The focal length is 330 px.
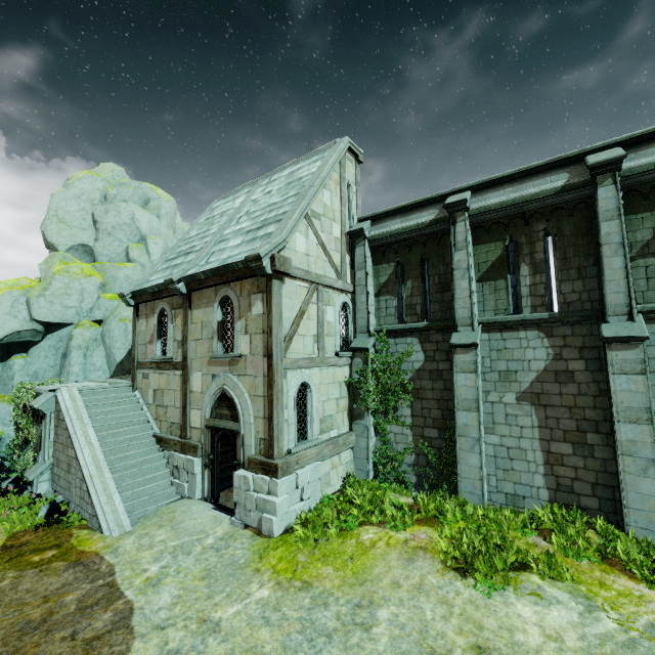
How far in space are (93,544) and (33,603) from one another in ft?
6.68

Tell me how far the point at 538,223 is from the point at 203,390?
38.8 ft

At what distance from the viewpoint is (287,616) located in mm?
6035

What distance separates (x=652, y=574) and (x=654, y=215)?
8066 mm

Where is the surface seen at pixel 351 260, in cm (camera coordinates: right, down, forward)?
(98, -274, 1341)

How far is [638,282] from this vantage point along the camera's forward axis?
8.41 meters

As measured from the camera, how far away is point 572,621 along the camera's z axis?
17.7ft

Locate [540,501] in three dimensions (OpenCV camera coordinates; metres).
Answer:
(5.82, 4.76, 8.93)

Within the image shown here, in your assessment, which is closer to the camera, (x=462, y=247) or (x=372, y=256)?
(x=462, y=247)

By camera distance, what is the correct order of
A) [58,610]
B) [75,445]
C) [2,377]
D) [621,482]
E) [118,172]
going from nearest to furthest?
[58,610]
[621,482]
[75,445]
[2,377]
[118,172]

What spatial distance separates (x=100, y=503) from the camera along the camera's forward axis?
31.0 ft

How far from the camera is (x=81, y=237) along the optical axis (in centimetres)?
2139

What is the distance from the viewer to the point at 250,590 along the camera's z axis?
6750 mm

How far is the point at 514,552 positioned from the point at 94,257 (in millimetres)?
25838

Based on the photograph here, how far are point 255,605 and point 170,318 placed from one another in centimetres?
963

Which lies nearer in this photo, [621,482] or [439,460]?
[621,482]

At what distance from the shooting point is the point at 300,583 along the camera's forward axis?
6891 millimetres

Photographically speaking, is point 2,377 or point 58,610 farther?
point 2,377

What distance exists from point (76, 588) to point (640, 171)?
1630 centimetres

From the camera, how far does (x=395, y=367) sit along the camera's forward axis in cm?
1170

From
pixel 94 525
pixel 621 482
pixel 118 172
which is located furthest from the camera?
pixel 118 172

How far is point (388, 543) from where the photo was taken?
778 cm

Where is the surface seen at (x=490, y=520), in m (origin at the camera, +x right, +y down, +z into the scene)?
(4.05, 4.78, 8.12)
